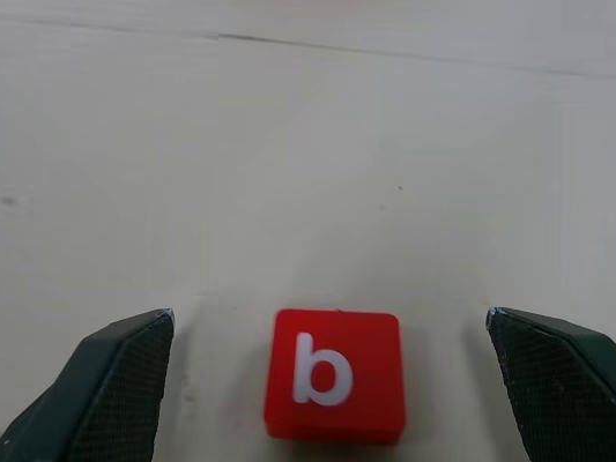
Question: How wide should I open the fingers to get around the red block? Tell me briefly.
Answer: From the image, the width of the red block is estimated at 2.8cm.

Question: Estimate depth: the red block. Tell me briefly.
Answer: Measured from the camera, the red block is 9.5cm away.

